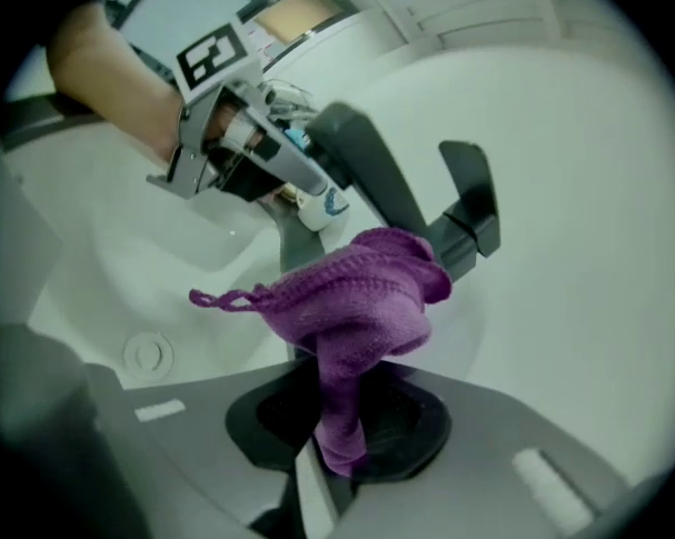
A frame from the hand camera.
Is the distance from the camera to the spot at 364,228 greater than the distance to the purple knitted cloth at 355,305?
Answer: yes
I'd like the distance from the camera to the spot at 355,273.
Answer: 68 millimetres
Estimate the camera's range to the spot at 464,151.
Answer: 70 millimetres
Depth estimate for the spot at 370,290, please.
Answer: 67 millimetres
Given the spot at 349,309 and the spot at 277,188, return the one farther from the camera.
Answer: the spot at 277,188
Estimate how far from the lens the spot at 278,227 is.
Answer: 277 millimetres
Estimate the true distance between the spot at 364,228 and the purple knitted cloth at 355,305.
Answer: 239 millimetres
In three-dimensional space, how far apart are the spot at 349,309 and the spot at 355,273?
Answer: 14 millimetres
